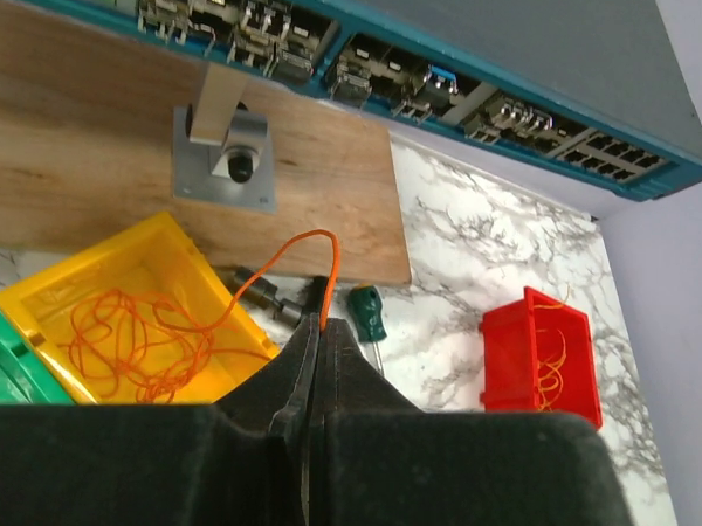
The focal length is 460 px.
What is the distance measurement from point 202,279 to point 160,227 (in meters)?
0.047

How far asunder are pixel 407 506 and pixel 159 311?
0.382 meters

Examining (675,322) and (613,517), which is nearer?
(613,517)

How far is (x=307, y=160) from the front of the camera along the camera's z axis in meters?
0.509

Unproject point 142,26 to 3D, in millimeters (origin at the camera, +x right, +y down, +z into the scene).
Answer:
(-66, -75, 145)

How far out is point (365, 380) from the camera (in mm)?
91

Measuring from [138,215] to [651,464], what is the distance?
787 mm

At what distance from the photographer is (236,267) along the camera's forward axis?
41.7 centimetres

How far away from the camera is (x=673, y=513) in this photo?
0.675 metres

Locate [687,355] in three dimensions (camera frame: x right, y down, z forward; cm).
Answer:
(53.9, 14.9, 72.8)

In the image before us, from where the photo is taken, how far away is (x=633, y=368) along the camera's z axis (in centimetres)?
75.9

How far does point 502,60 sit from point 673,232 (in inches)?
30.87

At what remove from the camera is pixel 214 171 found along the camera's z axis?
16.66 inches

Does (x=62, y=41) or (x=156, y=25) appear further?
(x=62, y=41)

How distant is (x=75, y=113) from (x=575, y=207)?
2.602ft

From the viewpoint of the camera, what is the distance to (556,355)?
58.3 cm

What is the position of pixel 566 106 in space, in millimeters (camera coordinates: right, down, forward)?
(92, -67, 196)

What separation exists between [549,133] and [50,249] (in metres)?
0.348

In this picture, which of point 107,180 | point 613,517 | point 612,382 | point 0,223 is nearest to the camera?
point 613,517

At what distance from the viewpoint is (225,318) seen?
33.9cm

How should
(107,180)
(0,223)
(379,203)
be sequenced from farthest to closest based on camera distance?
1. (379,203)
2. (107,180)
3. (0,223)

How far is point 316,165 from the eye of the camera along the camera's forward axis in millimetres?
515

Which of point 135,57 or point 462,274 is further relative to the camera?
point 462,274
